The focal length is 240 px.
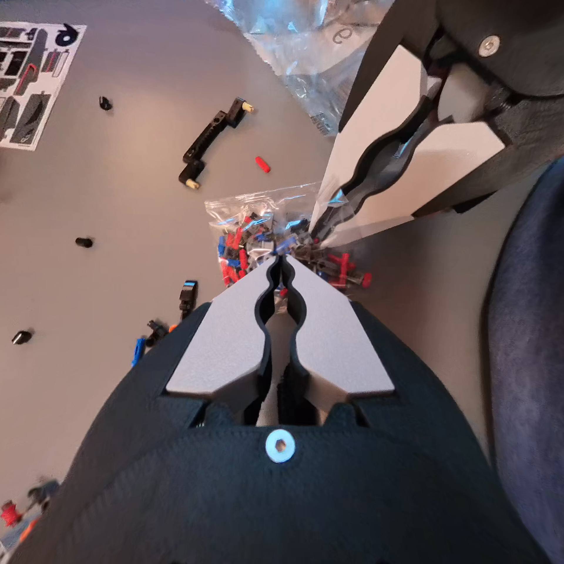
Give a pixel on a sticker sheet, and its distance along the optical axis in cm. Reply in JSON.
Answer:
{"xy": [30, 82], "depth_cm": 23.5}

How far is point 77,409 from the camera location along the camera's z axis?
166mm

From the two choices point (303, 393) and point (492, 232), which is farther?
point (492, 232)

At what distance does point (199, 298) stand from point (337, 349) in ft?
0.418

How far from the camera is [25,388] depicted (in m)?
0.173

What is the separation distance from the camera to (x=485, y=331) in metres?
0.153

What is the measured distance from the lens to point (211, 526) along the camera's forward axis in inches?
1.55

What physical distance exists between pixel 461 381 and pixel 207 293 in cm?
17.8

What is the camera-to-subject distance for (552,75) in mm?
79

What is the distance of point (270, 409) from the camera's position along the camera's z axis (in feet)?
0.510

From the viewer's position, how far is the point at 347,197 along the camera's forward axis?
174mm

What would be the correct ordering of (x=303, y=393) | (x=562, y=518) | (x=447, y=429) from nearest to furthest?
(x=447, y=429) < (x=303, y=393) < (x=562, y=518)

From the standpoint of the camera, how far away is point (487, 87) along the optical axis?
9.5cm

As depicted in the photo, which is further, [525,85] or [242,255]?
[242,255]

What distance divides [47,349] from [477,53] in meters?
0.297

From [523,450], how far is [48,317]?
312mm

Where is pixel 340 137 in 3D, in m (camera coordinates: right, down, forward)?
(0.032, -0.080, 0.130)

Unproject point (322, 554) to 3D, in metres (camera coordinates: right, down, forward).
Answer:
(0.006, 0.042, 0.037)
